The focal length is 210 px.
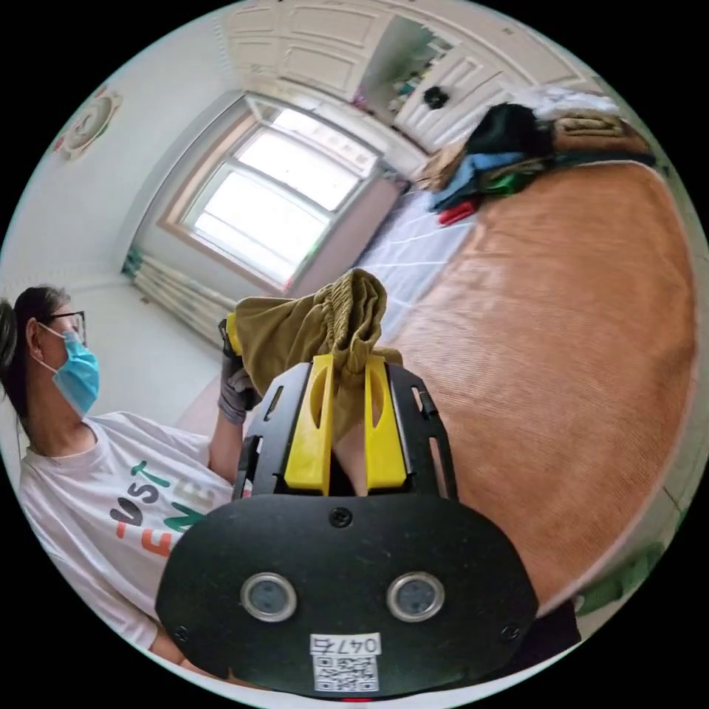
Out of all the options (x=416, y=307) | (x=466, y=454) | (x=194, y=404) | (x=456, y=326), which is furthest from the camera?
(x=194, y=404)

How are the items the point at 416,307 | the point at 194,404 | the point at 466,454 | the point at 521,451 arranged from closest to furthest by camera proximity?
the point at 521,451 → the point at 466,454 → the point at 416,307 → the point at 194,404

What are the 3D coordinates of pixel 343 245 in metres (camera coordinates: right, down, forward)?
(-0.147, -1.203, 2.027)

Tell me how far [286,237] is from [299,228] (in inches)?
7.58

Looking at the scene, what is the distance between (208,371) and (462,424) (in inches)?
76.59

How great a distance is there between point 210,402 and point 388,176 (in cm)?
280.6

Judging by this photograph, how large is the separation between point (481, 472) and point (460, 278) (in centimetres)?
50.4

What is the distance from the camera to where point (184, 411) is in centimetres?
108.1

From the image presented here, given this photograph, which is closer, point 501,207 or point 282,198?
point 501,207

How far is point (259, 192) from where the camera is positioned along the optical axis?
1877 mm

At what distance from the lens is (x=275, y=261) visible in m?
2.236

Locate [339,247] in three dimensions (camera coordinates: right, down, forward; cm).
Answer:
(-18.6, -117.7, 202.8)

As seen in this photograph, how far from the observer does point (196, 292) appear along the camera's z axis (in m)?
1.677

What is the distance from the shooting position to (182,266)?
1690 mm

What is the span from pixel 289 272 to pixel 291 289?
0.416 m

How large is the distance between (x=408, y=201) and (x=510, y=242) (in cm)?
180.5

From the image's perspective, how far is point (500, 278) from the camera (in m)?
0.395

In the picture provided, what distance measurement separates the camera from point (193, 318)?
1723 millimetres

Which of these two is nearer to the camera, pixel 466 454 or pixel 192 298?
pixel 466 454

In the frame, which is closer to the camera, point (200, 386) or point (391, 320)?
point (391, 320)

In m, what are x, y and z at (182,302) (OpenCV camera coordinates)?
(-1.794, -0.575, 1.644)

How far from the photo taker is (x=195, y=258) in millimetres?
1713

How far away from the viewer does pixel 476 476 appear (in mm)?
239
